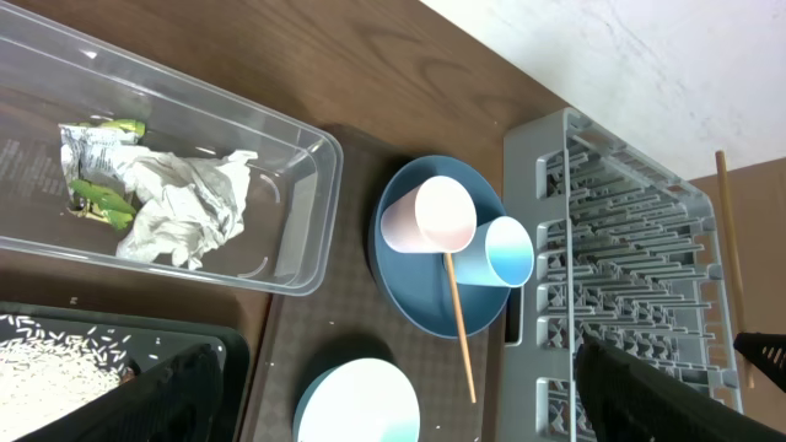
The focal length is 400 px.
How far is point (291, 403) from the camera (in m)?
0.36
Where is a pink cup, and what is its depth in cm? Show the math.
Location: (430, 220)
Edges: (428, 179), (428, 252)
Span in the image = 252 - 179 = 73 px
Real span ≈ 6.9 cm
Distance = focal length * real span / span in the image = 400 * 6.9 / 73 = 37.8 cm
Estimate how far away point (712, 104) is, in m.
0.68
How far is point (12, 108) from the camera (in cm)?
29.0
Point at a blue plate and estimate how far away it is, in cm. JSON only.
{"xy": [410, 275], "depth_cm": 45.8}
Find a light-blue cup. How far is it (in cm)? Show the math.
Location: (504, 263)
Edges: (493, 220), (493, 285)
Span in the image = 285 - 220 = 65 px
Real span ≈ 6.9 cm
Distance = focal length * real span / span in the image = 400 * 6.9 / 65 = 42.5 cm
